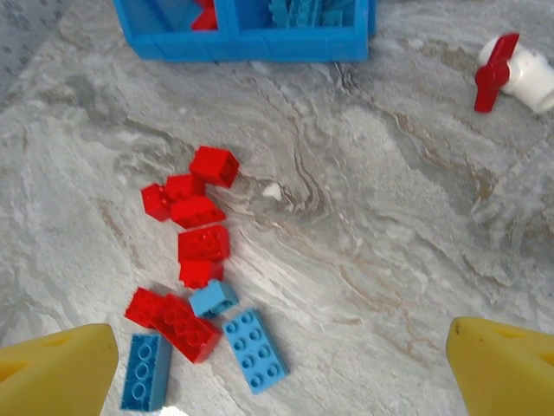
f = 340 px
Operator: If this picture were rotated 180 degrees, would the blue brick at pixel (262, 364) end up to the right or left of the light blue lego at pixel (144, 386)?
Robot: Left
Operator: If x runs from the photo's left edge rightward, is the light blue lego at pixel (144, 386)'s x minus the blue brick at pixel (262, 364)'s x positive?
Robot: No
